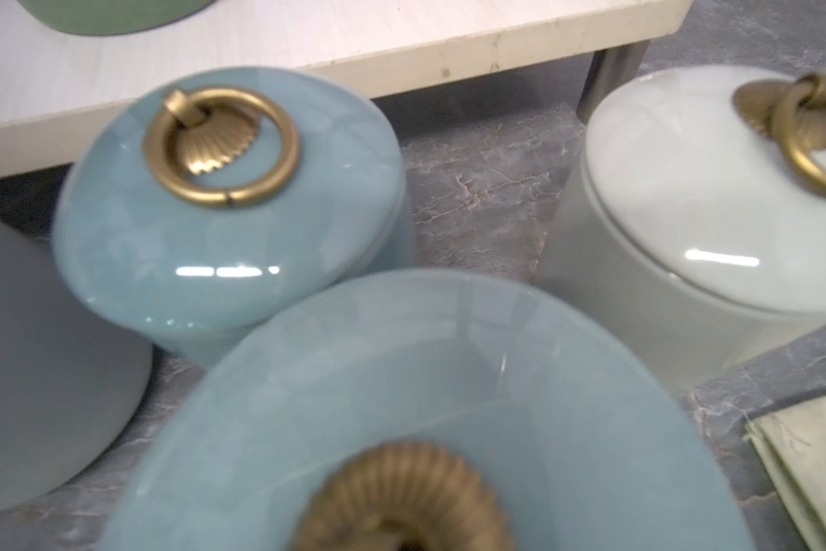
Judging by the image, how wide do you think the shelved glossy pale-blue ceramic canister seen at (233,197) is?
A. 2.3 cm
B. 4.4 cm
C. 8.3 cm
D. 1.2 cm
B
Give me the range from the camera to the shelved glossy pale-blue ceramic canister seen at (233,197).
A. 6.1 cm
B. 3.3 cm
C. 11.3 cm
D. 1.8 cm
A
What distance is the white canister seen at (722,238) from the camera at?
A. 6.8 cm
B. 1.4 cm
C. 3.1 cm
A
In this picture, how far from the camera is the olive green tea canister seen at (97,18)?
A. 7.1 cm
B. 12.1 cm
B
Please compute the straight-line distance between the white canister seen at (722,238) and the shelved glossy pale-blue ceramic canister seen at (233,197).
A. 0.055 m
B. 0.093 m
B
